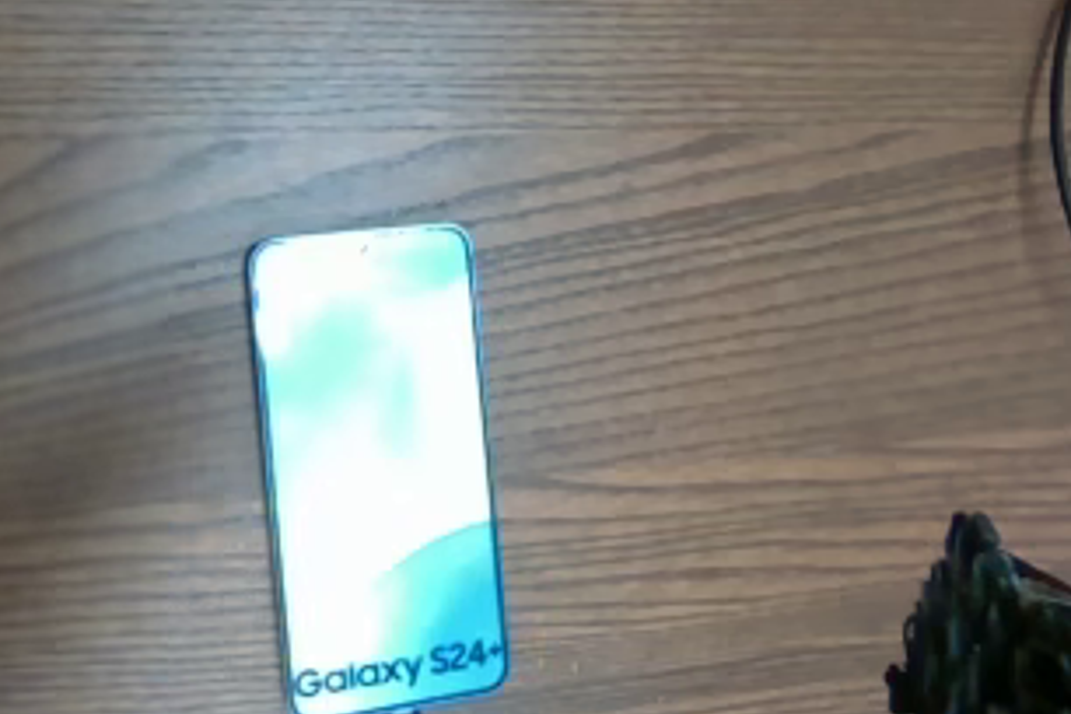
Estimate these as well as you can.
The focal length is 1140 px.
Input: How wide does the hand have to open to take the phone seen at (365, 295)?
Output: 7.5 centimetres
